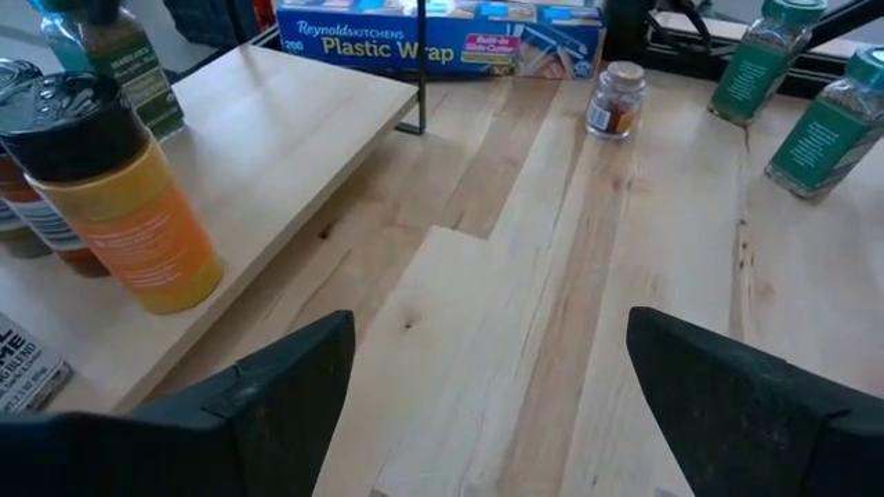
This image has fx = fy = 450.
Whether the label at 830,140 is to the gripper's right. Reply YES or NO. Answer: YES
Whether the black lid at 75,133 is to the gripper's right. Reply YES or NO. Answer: NO
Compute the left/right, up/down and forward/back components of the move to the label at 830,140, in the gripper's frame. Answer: It's 0.275 m right, 0.021 m up and 0.241 m forward in the gripper's frame.
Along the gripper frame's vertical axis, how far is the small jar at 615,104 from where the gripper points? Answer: It's 0.044 m up in the gripper's frame.
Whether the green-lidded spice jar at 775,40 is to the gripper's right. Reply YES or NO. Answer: YES
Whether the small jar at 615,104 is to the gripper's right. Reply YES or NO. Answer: YES
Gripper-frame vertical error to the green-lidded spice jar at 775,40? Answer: Go 0.096 m up.
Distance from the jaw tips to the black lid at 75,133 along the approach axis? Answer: The black lid at 75,133: 0.065 m.
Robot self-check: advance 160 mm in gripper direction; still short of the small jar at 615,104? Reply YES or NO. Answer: YES
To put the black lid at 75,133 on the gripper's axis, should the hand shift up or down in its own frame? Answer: It's up.
